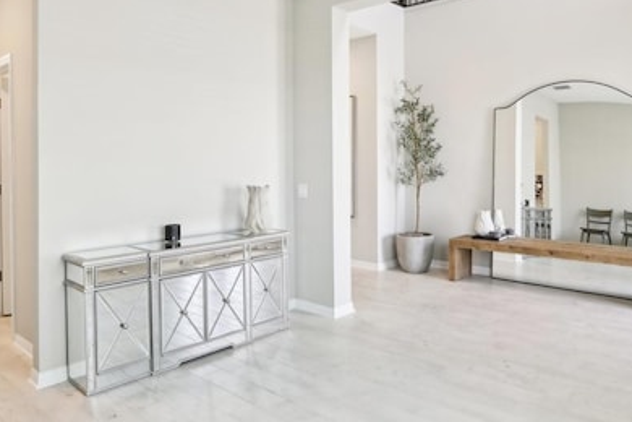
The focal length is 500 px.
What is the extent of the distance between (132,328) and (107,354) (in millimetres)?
195

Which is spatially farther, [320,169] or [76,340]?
[320,169]

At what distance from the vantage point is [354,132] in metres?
6.62

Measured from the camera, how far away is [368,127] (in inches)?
255

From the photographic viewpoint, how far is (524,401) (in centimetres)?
293

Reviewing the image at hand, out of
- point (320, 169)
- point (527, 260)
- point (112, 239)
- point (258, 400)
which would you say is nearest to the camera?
point (258, 400)

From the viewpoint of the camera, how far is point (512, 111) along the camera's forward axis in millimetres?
5681

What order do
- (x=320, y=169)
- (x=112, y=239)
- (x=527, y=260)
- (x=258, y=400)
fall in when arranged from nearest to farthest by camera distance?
(x=258, y=400), (x=112, y=239), (x=320, y=169), (x=527, y=260)

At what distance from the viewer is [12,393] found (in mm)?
3322

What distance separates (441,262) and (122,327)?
4.29 meters

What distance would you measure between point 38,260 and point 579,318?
14.0ft

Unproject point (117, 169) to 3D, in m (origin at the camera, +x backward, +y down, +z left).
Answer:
(-3.65, -0.30, 1.38)

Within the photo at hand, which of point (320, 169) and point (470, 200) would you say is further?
point (470, 200)

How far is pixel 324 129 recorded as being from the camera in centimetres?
459

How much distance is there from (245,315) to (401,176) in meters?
3.33

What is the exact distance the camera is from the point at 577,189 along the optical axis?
5.24 meters

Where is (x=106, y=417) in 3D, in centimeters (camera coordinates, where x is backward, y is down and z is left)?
(-296, 112, 113)

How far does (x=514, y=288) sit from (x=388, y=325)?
6.25ft

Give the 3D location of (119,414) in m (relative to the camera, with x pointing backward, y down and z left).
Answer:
(-2.99, 1.11, 1.07)

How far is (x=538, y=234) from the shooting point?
5.55 m

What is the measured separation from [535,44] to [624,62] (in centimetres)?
97

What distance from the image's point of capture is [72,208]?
3465 millimetres

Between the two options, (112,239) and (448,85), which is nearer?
(112,239)
